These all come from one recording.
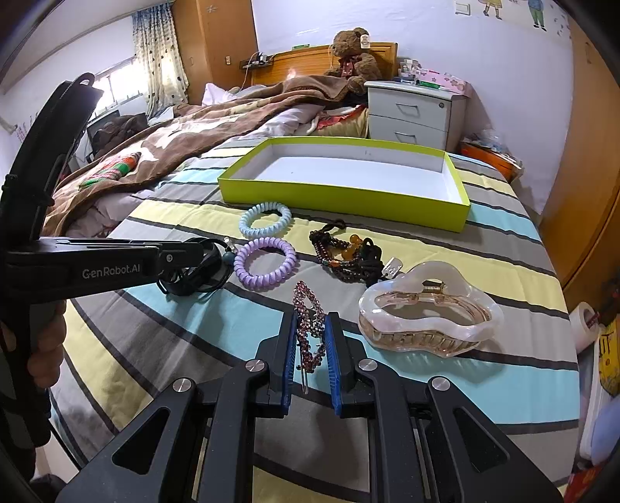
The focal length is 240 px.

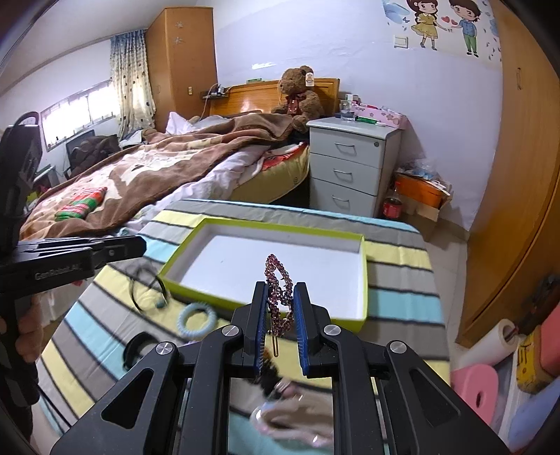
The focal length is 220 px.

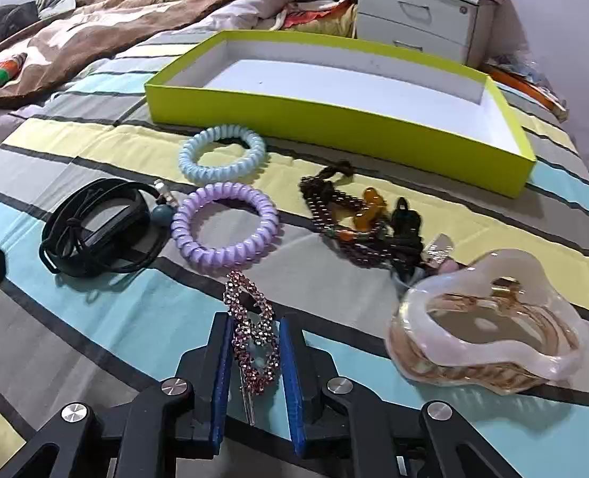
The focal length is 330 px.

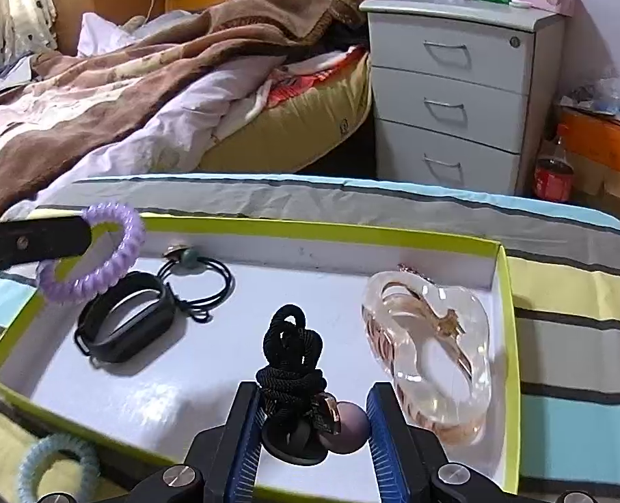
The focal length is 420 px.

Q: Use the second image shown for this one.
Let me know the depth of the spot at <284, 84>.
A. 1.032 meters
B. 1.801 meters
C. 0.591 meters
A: A.
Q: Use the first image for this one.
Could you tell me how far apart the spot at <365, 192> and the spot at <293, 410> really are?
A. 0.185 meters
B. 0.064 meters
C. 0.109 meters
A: A.
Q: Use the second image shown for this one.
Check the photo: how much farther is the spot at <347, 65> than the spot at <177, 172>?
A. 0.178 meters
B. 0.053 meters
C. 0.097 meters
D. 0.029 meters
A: A.
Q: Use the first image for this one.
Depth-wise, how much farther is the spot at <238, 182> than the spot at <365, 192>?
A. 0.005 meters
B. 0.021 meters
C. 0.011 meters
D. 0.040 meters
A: D.
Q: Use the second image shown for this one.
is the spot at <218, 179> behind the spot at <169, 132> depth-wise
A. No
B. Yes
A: A.
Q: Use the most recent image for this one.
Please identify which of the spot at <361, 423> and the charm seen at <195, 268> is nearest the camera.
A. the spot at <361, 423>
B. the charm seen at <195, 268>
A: A.
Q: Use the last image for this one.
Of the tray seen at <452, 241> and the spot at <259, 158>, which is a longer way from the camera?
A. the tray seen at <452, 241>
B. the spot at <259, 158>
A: B.
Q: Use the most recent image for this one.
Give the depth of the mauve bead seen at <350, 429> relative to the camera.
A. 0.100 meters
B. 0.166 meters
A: A.
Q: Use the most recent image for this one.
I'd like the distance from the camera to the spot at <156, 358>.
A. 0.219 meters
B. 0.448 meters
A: A.
